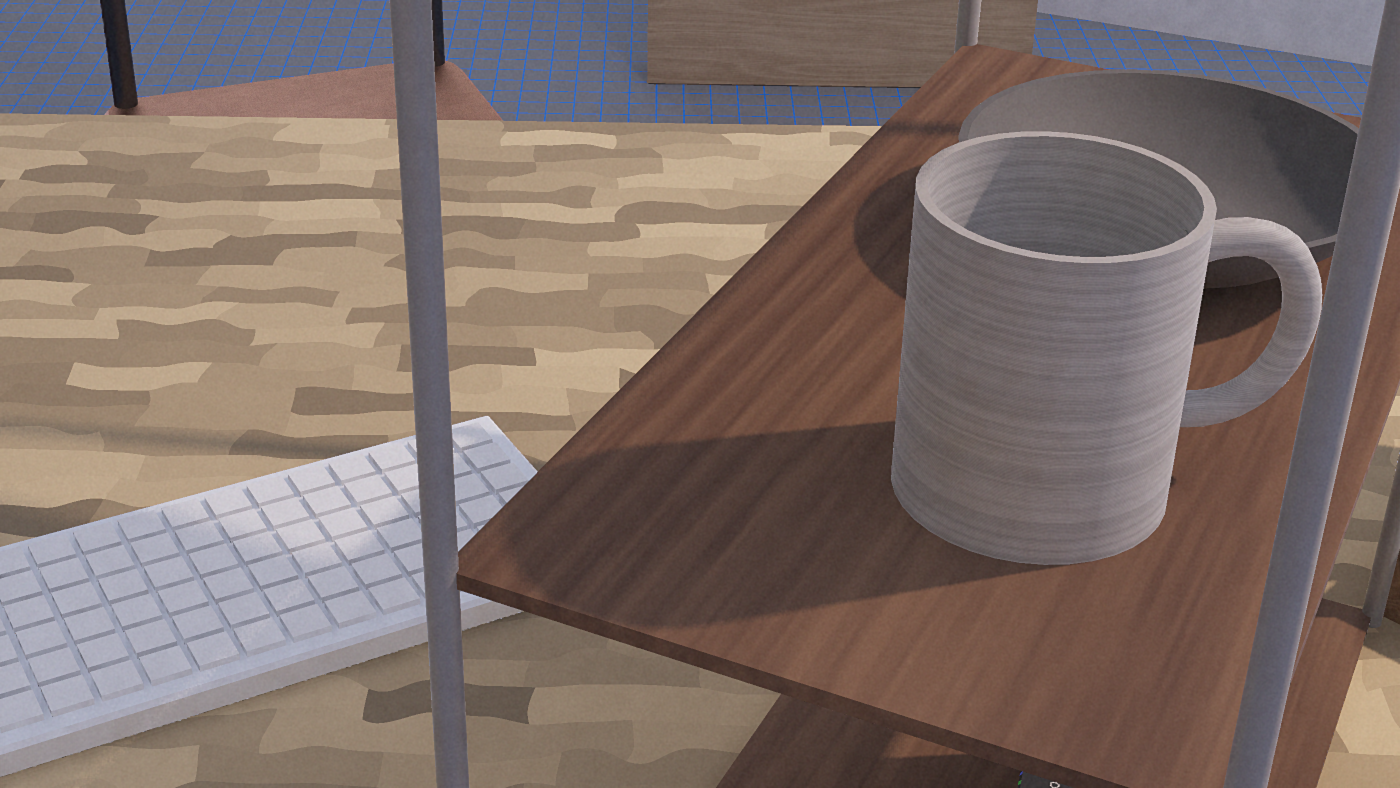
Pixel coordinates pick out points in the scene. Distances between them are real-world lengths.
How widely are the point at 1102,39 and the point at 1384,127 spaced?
3.697 meters

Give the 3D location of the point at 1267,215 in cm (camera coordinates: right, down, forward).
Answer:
(18.9, -5.9, 68.5)

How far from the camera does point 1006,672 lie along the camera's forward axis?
48.5 cm

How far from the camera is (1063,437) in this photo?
502mm

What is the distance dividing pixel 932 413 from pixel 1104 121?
0.237 meters

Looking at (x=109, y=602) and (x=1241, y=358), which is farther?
(x=109, y=602)

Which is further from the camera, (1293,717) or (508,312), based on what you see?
(508,312)

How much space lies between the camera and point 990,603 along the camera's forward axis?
0.507m

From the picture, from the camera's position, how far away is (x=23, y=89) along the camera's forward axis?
3624 mm

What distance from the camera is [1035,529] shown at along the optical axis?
0.516 meters

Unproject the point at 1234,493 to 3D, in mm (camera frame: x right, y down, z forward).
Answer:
(143, 27, 551)

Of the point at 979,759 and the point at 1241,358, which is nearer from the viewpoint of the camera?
the point at 1241,358

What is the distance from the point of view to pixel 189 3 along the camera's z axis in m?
3.993

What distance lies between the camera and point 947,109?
2.507ft

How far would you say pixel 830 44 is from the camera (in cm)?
366.7

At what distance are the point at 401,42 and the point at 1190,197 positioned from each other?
204mm

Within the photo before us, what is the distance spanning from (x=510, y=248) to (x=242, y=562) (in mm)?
326

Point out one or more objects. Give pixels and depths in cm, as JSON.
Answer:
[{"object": "mug", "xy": [1067, 344], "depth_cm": 48.8}]
